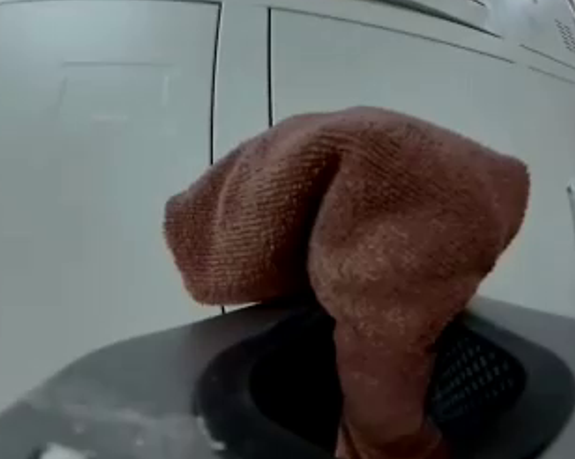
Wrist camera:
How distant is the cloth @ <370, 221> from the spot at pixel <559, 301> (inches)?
Around 11.3 in.
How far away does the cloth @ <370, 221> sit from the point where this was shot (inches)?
Around 2.5 in.
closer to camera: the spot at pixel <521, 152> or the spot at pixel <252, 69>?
The spot at pixel <252, 69>.
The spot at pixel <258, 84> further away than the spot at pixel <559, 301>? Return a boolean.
False
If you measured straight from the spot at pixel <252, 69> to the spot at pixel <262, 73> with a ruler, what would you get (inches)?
Around 0.2 in.
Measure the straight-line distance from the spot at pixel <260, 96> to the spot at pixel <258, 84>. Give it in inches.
Around 0.3 in.
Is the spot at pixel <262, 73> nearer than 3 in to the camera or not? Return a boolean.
False
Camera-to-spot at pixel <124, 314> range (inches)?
Around 5.3 in.
